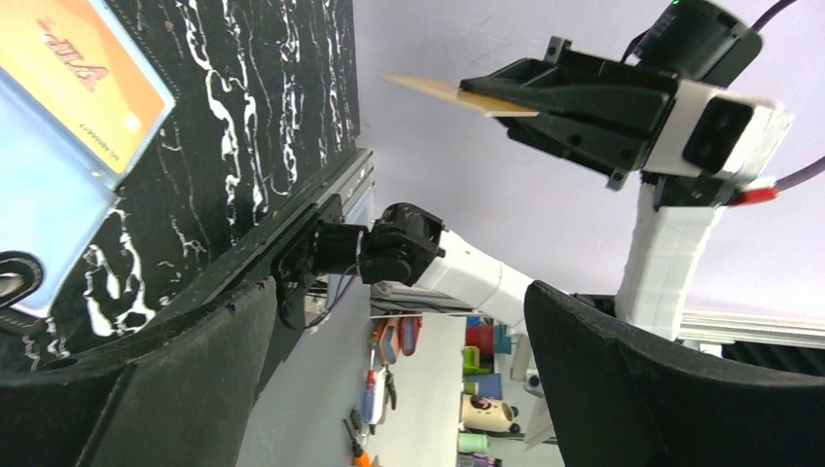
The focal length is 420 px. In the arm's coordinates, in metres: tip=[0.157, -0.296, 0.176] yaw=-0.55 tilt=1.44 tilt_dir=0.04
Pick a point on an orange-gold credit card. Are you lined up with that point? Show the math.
Orange-gold credit card: at (67, 60)
Where the gripper would land if lowered vertically: (21, 261)
Gap right in the image ≈ 0.038 m
Gap up in the image ≈ 0.081 m
Image right, in the arm's axes = (cos(yaw), sin(yaw)) = (cos(-0.55), sin(-0.55)) = (0.853, -0.523)
Image up, in the arm's axes = (-sin(yaw), cos(yaw)) = (0.523, 0.853)
Move = gap right × image right + gap up × image up = 0.038 × (0.853, -0.523) + 0.081 × (0.523, 0.853) = (0.075, 0.049) m
New position = tip + move = (0.157, -0.296) + (0.075, 0.049) = (0.232, -0.247) m
Distance to move = √(0.075² + 0.049²) = 0.090 m
Lined up (within 0.02 m)? 0.090 ≥ 0.02, so no
